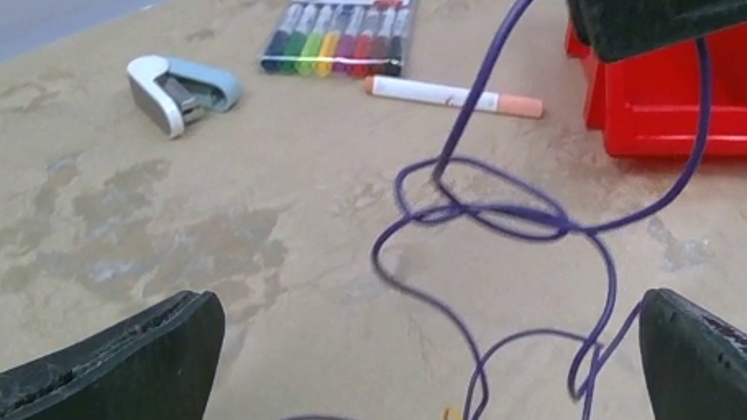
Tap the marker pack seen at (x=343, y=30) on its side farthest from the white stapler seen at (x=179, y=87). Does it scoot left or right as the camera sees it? left
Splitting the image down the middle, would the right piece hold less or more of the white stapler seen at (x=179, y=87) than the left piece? less
